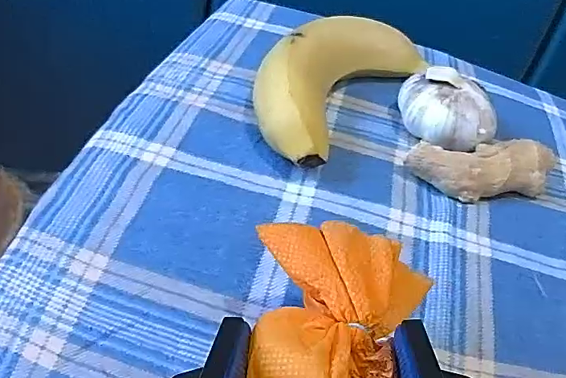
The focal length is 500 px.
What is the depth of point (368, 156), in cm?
25.0
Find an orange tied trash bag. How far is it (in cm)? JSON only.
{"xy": [322, 363], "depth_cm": 11.0}
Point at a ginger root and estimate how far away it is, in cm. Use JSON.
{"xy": [500, 167], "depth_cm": 23.9}
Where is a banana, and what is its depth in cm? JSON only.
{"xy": [322, 51], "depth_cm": 25.4}
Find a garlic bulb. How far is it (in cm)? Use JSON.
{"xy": [447, 109], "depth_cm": 24.9}
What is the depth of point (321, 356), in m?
0.112
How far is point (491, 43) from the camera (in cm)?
52.1
